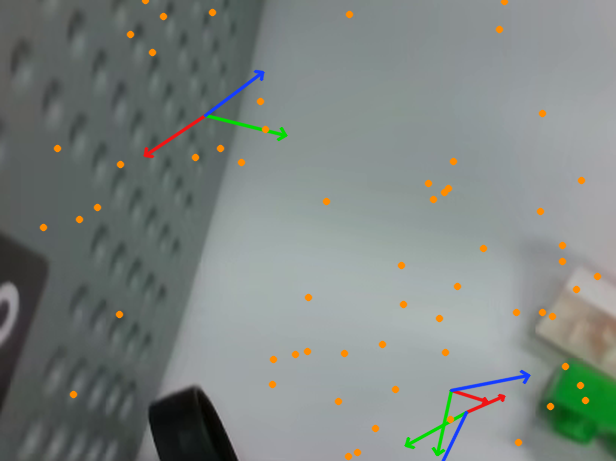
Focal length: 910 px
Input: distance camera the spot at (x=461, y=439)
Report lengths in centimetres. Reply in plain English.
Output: The camera sees the spot at (x=461, y=439) at a depth of 20.4 centimetres.
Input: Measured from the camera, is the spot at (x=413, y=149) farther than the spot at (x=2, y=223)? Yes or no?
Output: Yes.
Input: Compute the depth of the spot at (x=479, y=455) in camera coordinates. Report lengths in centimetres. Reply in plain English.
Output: The range from the camera to the spot at (x=479, y=455) is 20.3 centimetres.
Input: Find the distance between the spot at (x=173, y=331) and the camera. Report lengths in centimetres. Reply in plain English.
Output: The spot at (x=173, y=331) has a depth from the camera of 20.7 centimetres.
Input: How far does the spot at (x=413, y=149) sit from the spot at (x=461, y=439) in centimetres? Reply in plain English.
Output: The Euclidean distance from the spot at (x=461, y=439) to the spot at (x=413, y=149) measures 7.0 centimetres.
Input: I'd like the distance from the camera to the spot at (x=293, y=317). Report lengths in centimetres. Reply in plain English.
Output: The estimated depth of the spot at (x=293, y=317) from the camera is 21.4 centimetres.
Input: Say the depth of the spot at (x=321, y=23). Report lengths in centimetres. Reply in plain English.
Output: The z-distance from the camera to the spot at (x=321, y=23) is 23.6 centimetres.
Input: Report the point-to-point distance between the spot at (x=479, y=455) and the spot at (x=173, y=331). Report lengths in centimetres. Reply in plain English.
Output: The distance from the spot at (x=479, y=455) to the spot at (x=173, y=331) is 7.4 centimetres.
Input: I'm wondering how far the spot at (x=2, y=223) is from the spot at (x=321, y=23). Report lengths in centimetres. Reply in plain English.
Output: The 3D distance between the spot at (x=321, y=23) and the spot at (x=2, y=223) comes to 14.4 centimetres.
